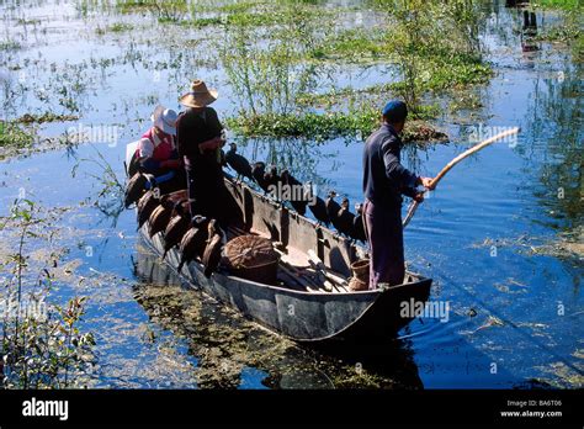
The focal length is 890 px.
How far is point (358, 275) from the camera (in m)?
8.00
